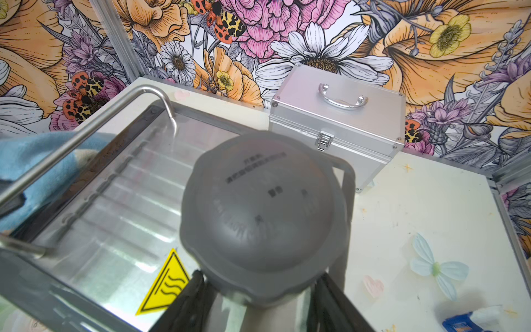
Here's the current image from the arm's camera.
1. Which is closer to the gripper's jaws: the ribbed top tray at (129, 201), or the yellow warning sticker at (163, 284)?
The yellow warning sticker is the nearer one.
